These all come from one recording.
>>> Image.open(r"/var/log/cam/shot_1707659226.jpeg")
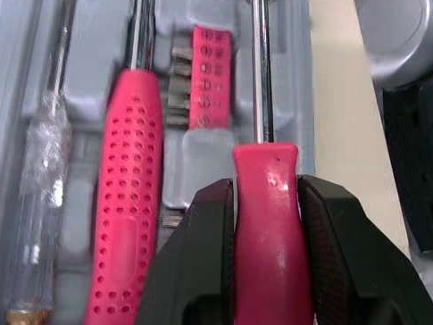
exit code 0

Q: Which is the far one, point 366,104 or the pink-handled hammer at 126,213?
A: Point 366,104 is more distant.
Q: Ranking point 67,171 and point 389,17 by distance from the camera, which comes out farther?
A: The more distant is point 389,17.
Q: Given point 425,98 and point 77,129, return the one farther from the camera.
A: That's point 425,98.
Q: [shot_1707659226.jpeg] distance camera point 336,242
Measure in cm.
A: Approximately 6.5 centimeters.
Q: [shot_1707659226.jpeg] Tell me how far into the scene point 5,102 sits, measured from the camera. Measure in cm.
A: About 12.5 centimeters.
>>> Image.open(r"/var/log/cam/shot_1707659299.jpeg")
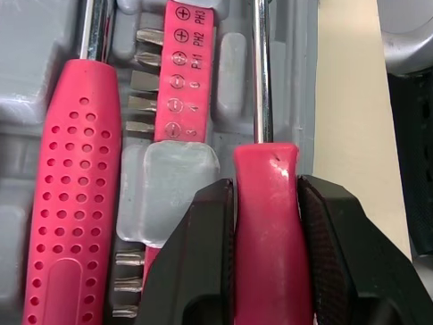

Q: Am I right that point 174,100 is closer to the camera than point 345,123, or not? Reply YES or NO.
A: YES
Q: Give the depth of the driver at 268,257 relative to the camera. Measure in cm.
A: 8.3 centimeters, roughly.
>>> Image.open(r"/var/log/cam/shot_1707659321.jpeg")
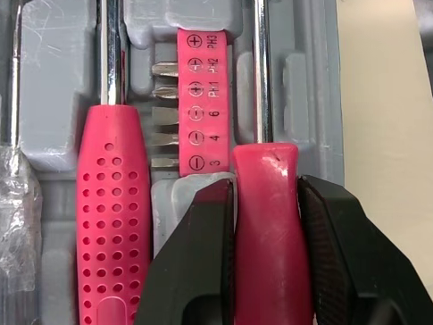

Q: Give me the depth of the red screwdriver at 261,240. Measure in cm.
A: That's 8.6 centimeters.
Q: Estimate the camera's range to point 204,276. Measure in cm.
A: I'd estimate 6.2 centimeters.
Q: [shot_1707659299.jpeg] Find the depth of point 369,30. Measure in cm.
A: The depth is 16.3 centimeters.
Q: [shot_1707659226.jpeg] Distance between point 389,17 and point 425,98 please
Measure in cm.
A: About 8.0 centimeters apart.
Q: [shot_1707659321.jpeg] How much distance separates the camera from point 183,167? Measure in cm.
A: Estimated at 11.1 centimeters.
